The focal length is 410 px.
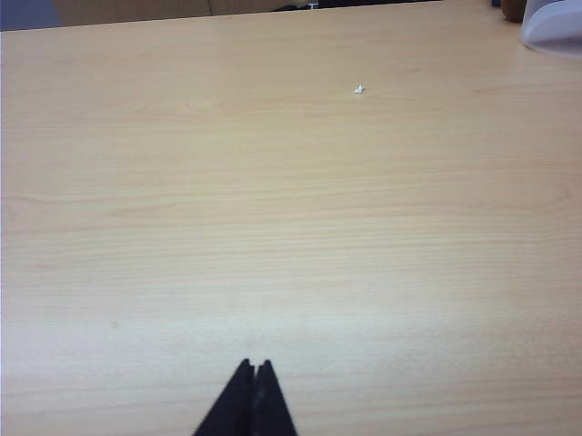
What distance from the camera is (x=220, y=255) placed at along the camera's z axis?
285 mm

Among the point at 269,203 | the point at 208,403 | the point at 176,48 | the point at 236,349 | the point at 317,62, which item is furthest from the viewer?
the point at 176,48

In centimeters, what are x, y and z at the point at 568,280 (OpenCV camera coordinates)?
(16.4, 3.8, 25.0)

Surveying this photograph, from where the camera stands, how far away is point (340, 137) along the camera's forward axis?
403mm

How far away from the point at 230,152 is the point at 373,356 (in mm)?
245

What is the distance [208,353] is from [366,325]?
8.9cm

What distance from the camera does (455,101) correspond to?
44.7cm

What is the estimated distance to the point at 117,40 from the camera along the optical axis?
721mm

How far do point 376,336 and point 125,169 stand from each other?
278 millimetres

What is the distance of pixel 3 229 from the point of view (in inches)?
12.88

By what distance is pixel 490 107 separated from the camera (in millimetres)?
430

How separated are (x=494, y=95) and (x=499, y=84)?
1.24 inches

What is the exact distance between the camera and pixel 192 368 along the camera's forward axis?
0.725 ft

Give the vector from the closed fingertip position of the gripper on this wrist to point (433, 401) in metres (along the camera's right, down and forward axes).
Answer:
(0.075, 0.051, 0.104)

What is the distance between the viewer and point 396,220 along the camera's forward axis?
0.990ft

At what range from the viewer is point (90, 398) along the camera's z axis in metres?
0.21

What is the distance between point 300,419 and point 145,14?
1509mm

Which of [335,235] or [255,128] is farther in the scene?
[255,128]

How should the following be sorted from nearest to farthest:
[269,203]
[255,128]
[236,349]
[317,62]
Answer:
1. [236,349]
2. [269,203]
3. [255,128]
4. [317,62]

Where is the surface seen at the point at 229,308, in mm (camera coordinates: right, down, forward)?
(-40, 55, 250)

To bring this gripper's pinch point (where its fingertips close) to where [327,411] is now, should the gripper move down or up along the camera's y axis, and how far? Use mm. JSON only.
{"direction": "down", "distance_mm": 56}

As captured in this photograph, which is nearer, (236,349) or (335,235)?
(236,349)

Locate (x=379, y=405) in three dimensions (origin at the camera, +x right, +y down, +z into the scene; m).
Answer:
(0.040, 0.091, 0.199)

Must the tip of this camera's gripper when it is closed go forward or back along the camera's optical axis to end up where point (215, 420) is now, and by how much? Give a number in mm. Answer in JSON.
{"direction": "back", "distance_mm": 18}

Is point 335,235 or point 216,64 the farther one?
point 216,64

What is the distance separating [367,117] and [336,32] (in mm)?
308

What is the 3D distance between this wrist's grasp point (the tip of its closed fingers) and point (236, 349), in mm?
139
